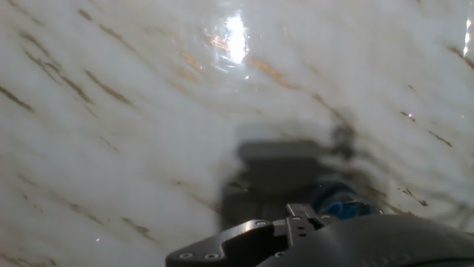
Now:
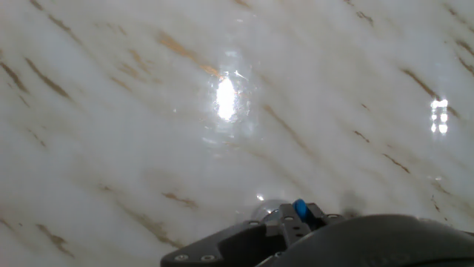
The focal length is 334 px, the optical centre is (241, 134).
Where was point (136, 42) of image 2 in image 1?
[188, 45]
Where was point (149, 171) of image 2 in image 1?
[214, 165]
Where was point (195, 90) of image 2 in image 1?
[248, 87]
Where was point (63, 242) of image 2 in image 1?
[147, 231]
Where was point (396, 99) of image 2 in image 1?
[441, 78]
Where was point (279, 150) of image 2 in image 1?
[331, 136]
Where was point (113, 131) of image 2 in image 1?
[177, 132]
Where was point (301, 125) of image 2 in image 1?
[351, 111]
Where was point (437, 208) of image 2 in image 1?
out of view
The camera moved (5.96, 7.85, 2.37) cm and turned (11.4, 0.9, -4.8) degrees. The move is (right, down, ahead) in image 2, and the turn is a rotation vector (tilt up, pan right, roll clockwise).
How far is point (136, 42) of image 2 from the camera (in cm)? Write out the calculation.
Same point in image 1: (188, 45)
Lens distortion: small
Corrected for the turn = (188, 45) rotated by (-11.4, -0.9, 4.8) degrees = (189, 109)
Disparity in y = 109 − 42 = 67 px
Pixels from centre = 109 − 134 = -25 px
Depth = (focal length × move down − pixels from centre × move ahead) / disparity = (334 × 7.85 − (-25) × 2.37) / 67 = (2621.9 − (-59.25)) / 67 = 2681.15 / 67 = 40.0 cm
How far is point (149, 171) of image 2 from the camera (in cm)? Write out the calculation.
Same point in image 1: (214, 165)
Lens distortion: small
Corrected for the turn = (214, 165) rotated by (-11.4, -0.9, 4.8) degrees = (202, 231)
Disparity in y = 231 − 171 = 60 px
Pixels from centre = 231 − 134 = 97 px
Depth = (focal length × move down − pixels from centre × move ahead) / disparity = (334 × 7.85 − 97 × 2.37) / 60 = (2621.9 − 229.89) / 60 = 2392.01 / 60 = 39.9 cm
